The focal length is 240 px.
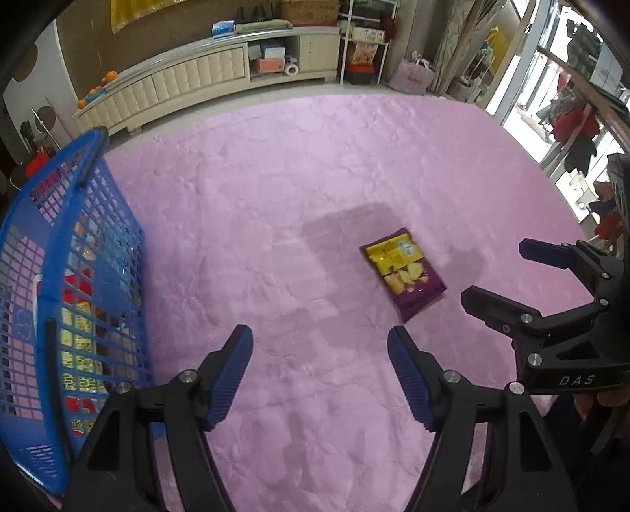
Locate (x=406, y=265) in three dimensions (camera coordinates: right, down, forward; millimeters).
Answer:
(77, 1, 202)

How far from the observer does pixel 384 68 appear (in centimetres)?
122.8

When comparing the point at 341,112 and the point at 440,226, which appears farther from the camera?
the point at 341,112

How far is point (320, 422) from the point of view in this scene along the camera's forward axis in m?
0.143

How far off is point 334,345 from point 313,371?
25 millimetres

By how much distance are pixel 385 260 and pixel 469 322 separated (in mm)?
97

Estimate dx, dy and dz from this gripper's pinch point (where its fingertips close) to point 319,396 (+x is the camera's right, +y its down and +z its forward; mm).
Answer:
(1, 58, 22)

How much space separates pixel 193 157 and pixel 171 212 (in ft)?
0.305

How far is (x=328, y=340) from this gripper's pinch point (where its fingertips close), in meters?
0.047

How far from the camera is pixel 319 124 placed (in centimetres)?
29.7

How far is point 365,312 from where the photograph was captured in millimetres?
183

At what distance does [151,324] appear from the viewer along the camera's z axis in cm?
16.4

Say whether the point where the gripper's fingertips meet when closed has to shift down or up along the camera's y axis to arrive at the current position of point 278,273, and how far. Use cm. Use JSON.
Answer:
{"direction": "up", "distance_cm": 2.7}

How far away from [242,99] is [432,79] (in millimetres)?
1360

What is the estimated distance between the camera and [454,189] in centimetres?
25.7

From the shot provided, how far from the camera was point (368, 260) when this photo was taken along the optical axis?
0.204 meters

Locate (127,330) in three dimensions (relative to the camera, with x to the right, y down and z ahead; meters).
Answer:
(-0.136, 0.047, 0.128)

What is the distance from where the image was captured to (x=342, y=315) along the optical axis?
0.182 meters

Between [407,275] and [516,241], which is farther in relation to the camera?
[516,241]

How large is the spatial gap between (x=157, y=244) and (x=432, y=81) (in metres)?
1.981

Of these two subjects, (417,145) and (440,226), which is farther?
(417,145)

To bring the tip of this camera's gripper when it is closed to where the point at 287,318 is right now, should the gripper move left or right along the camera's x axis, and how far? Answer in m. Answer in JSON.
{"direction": "left", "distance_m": 0.023}

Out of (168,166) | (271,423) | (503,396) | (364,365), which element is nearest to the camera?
(503,396)

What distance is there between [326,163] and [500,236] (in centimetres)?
22.8

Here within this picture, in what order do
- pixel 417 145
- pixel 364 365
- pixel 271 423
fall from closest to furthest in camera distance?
pixel 271 423
pixel 364 365
pixel 417 145

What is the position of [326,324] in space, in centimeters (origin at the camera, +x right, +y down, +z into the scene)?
(0.6, 4.5, 17.8)

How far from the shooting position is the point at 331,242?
0.691 feet
